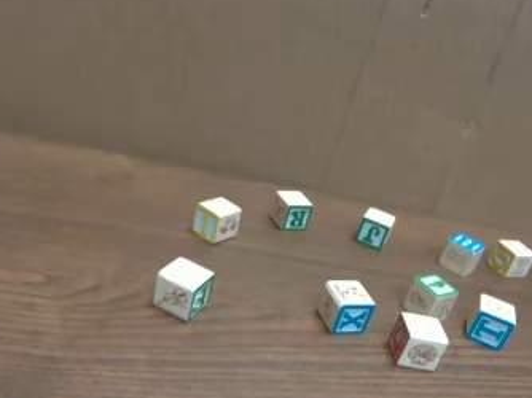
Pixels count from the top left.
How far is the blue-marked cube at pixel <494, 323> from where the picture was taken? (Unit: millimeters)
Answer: Roughly 423 millimeters from the viewpoint.
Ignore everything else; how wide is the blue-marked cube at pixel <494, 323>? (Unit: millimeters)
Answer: About 31 millimeters.
